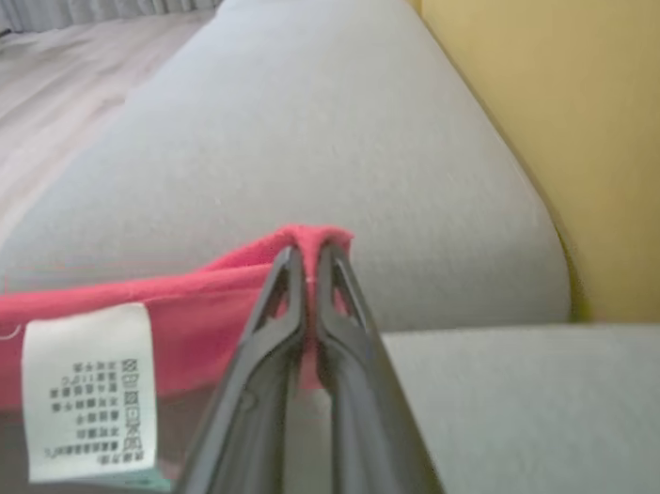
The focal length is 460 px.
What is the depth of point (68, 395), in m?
0.093
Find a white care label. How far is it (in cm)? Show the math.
Position in the image: (89, 389)
Endpoints: (22, 410), (156, 395)
Size in the image = sqrt((156 - 22)^2 + (410 - 395)^2) = 135 px
Real size: about 2.6 cm
Depth = focal length * real size / size in the image = 460 * 2.6 / 135 = 8.9 cm
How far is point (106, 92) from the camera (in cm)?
189.5
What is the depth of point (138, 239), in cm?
41.6
